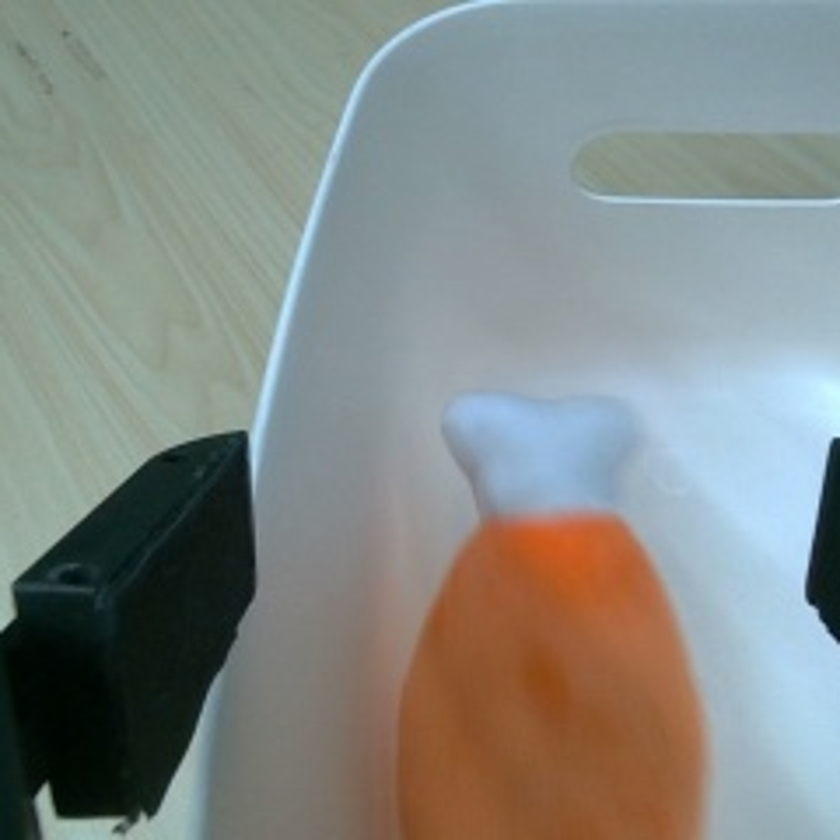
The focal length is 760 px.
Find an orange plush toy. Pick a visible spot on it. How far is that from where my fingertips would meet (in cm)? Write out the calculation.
Where the fingertips would meet: at (517, 464), depth ≈ 11.2 cm
Orange plush toy: at (554, 726), depth ≈ 21.9 cm
Forward = object depth - fingertip depth = 21.9 - 11.2 = 10.7 cm
Right of the fingertips ≈ 1.9 cm
Down from the fingertips ≈ 8.2 cm
Total distance = √(forward² + right² + down²) = √(10.7² + 1.9² + 8.2²) = 13.6 cm
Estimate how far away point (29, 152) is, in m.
0.371
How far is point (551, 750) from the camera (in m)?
0.217
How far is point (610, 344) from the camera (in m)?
0.269
